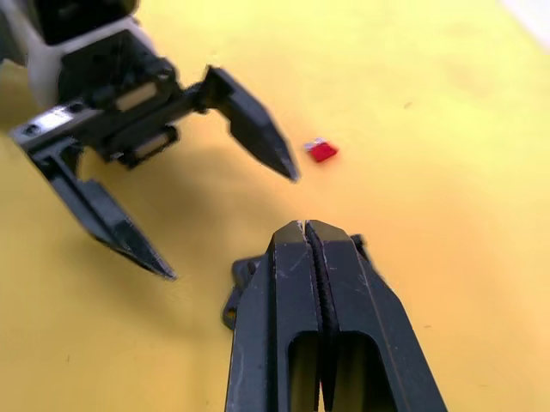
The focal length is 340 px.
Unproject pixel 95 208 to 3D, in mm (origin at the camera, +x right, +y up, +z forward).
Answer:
(-72, -2, 135)

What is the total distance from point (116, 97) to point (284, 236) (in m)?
0.115

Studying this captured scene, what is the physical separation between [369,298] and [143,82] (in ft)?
0.460

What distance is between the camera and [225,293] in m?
0.173

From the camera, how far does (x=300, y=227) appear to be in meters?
0.089

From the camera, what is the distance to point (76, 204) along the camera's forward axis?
0.137 meters

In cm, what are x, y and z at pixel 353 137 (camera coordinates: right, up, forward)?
(5.9, 5.0, 25.6)

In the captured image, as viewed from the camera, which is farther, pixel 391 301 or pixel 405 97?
pixel 405 97

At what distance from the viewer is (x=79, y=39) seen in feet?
0.493

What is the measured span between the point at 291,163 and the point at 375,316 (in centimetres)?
11.8

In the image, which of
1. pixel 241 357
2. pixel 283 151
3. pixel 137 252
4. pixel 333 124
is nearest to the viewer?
pixel 241 357

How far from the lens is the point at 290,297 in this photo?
0.063m

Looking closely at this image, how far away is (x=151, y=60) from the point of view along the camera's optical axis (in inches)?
6.19

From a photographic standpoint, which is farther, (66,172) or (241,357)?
(66,172)

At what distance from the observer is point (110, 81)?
0.155 meters

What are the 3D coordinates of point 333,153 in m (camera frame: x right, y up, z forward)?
(0.040, 0.036, 0.239)

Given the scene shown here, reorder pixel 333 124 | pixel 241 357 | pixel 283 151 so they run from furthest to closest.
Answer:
pixel 333 124 > pixel 283 151 > pixel 241 357

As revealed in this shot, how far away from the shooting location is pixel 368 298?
0.211 feet

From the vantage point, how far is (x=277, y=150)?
0.171 metres

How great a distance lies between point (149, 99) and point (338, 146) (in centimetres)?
13.7

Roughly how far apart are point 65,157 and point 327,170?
0.154 meters

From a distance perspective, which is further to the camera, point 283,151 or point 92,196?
point 283,151

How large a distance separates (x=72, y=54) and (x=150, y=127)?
0.045 meters
